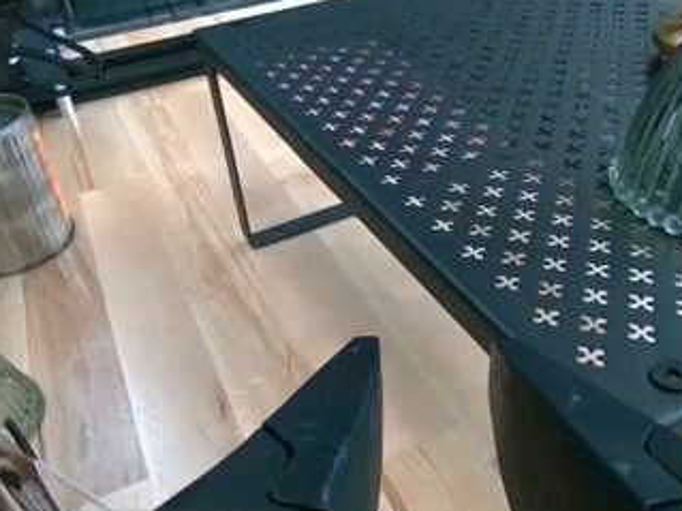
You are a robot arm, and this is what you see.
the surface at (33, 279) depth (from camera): 17.5 inches.
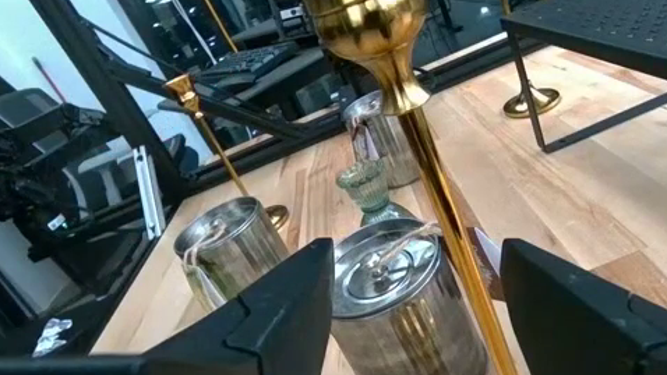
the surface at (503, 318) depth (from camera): 11.2 inches.
